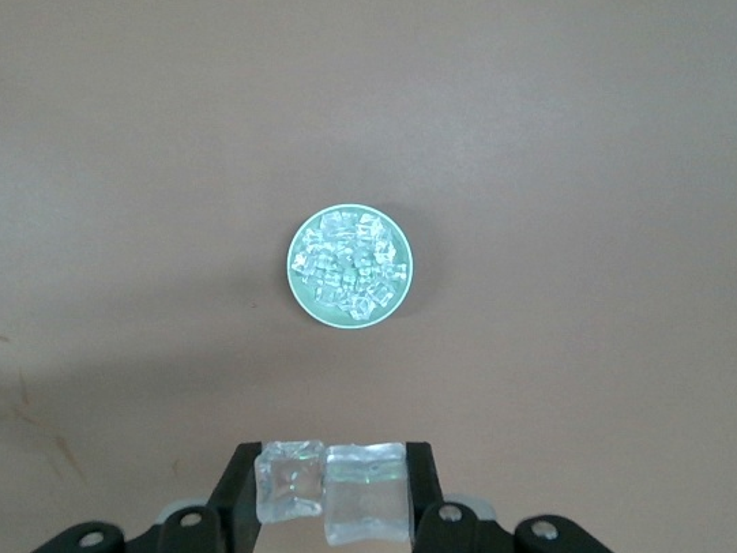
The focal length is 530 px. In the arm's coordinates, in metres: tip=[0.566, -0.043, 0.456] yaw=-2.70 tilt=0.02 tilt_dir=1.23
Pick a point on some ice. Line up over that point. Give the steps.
Ice: pixel (367, 503)
Spot straight below the gripper: (333, 469)
Offset right in the picture ≈ 0.010 m
Offset up in the picture ≈ 0.003 m
Picture right, in the arm's axes = (cos(yaw), sin(yaw)) = (cos(-2.70), sin(-2.70)) = (-0.904, -0.427)
Picture up, in the arm's axes = (-sin(yaw), cos(yaw)) = (0.427, -0.904)
Move = offset right × picture right + offset up × picture up = 0.010 × (-0.904, -0.427) + 0.003 × (0.427, -0.904) = (-0.008, -0.007) m
Target = tip + move = (0.566, -0.043) + (-0.008, -0.007) = (0.558, -0.050) m
Distance to move = √((-0.008)² + (-0.007)²) = 0.011 m
Lined up to begin with (within 0.02 m)? 0.011 < 0.02, so yes
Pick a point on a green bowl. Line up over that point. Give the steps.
Green bowl: pixel (333, 316)
Spot straight below the gripper: (333, 469)
Offset right in the picture ≈ -0.030 m
Offset up in the picture ≈ -0.038 m, ignoring height (the point only appears above the landing spot because of the viewpoint)
Picture right, in the arm's axes = (cos(yaw), sin(yaw)) = (cos(-2.70), sin(-2.70)) = (-0.904, -0.427)
Picture up, in the arm's axes = (-sin(yaw), cos(yaw)) = (0.427, -0.904)
Move = offset right × picture right + offset up × picture up = -0.030 × (-0.904, -0.427) + (-0.038) × (0.427, -0.904) = (0.011, 0.047) m
Target = tip + move = (0.566, -0.043) + (0.011, 0.047) = (0.577, 0.004) m
Distance to move = √(0.011² + 0.047²) = 0.048 m
Lined up to begin with (within 0.02 m)? 0.048 ≥ 0.02, so no
